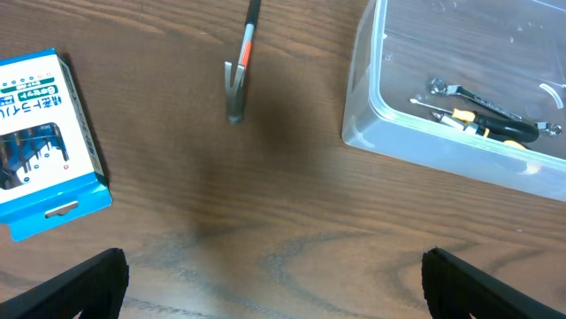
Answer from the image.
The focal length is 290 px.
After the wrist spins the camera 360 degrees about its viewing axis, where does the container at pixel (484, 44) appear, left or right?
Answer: Right.
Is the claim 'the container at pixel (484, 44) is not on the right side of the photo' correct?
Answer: No.
